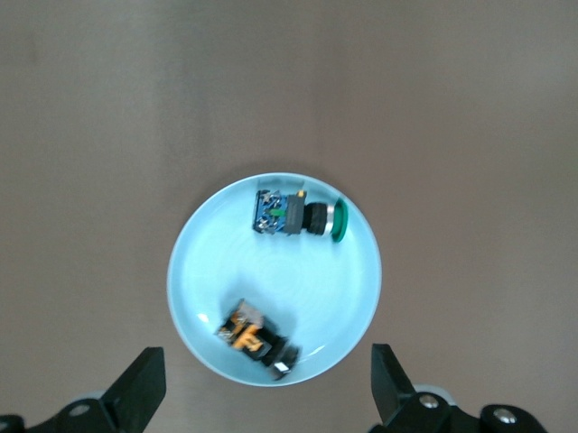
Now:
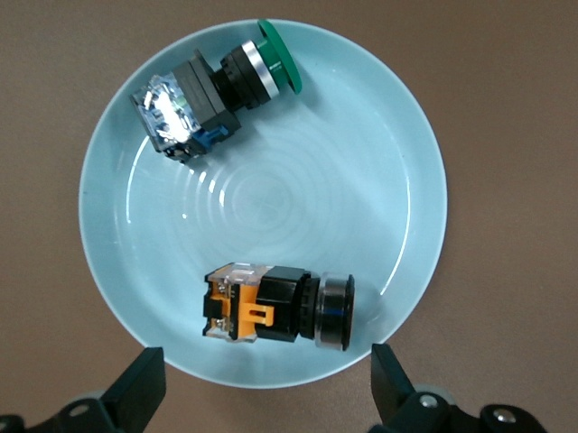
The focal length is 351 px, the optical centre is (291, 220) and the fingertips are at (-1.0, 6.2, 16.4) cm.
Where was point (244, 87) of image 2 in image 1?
[316, 223]
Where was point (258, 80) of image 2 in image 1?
[324, 225]
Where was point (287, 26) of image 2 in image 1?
[350, 209]
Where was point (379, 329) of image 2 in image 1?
[291, 376]
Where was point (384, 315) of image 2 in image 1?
[299, 370]
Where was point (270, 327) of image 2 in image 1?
[252, 351]
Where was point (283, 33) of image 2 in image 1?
[348, 212]
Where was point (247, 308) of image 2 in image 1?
[246, 335]
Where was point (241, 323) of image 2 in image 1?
[239, 341]
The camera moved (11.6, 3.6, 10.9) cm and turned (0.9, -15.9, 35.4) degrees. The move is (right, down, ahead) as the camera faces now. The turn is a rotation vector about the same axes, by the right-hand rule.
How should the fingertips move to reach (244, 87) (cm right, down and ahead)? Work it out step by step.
Same point in image 1: (316, 223)
Lens distortion: small
Corrected for the turn = (316, 223) rotated by (-0.9, 15.9, -35.4) degrees = (411, 182)
Shift in x = 411 − 244 = 167 px
Pixels from centre = 411 − 291 = 120 px
Depth = (focal length × move right − pixels from centre × move ahead) ÷ shift = (351 × 11.6 − 120 × 10.9) ÷ 167 = (4071.6 − 1308) ÷ 167 = 2763.6 ÷ 167 = 16.5 cm
Right of the camera = (x − centre x) × depth ÷ focal length = (244 − 291) × 16.5 ÷ 351 = -2.2 cm
Down from the camera = (y − centre y) × depth ÷ focal length = (87 − 220) × 16.5 ÷ 351 = -6.3 cm
Offset = (right, down, depth) − fingertips = (-2.2, -6.3, 16.5) − (-1.0, 6.2, 16.4) = (-1.2, -12.5, 0.1) cm
Between the fingers? no
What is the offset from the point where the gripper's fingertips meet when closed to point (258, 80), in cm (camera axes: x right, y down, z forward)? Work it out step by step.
Same point in image 1: (324, 225)
Lens distortion: small
Corrected for the turn = (324, 225) rotated by (-0.9, 15.9, -35.4) degrees = (419, 179)
Shift in x = 419 − 258 = 161 px
Pixels from centre = 419 − 291 = 128 px
Depth = (focal length × move right − pixels from centre × move ahead) ÷ shift = (351 × 11.6 − 128 × 10.9) ÷ 161 = (4071.6 − 1395.2) ÷ 161 = 2676.4 ÷ 161 = 16.6 cm
Right of the camera = (x − centre x) × depth ÷ focal length = (258 − 291) × 16.6 ÷ 351 = -1.6 cm
Down from the camera = (y − centre y) × depth ÷ focal length = (80 − 220) × 16.6 ÷ 351 = -6.6 cm
Offset = (right, down, depth) − fingertips = (-1.6, -6.6, 16.6) − (-1.0, 6.2, 16.4) = (-0.6, -12.8, 0.2) cm
Between the fingers? no
